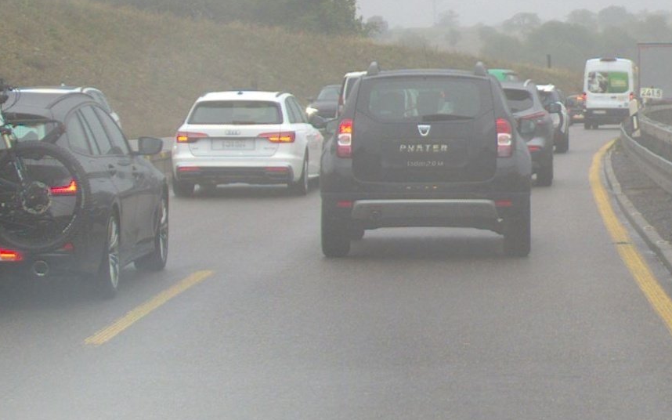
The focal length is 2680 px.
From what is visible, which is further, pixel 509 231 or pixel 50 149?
pixel 509 231

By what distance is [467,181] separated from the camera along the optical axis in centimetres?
2218

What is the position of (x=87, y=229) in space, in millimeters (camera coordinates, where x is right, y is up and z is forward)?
(-1550, -122, 16912)

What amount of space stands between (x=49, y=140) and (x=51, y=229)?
1.81 feet

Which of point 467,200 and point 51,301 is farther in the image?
point 467,200

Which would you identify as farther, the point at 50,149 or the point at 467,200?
the point at 467,200

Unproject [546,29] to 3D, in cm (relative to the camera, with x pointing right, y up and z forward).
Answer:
(172, 147, 2194)

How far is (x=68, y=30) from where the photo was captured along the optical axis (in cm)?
1688

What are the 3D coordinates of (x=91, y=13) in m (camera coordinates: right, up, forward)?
(-1.54, 1.23, 16.96)

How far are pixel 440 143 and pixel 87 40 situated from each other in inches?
209

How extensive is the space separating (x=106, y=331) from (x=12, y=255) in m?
0.74

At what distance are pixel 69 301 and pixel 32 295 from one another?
0.24 metres

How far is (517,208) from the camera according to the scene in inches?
860

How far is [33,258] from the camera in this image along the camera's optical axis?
1649cm

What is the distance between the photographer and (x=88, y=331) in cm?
1709

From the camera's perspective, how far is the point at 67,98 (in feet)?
62.5

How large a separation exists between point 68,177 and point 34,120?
0.50 meters

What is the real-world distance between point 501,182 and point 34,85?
6154 millimetres

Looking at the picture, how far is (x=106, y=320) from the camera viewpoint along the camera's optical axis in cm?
1699

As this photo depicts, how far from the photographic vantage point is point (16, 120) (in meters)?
16.9

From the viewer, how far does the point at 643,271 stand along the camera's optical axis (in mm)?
21600
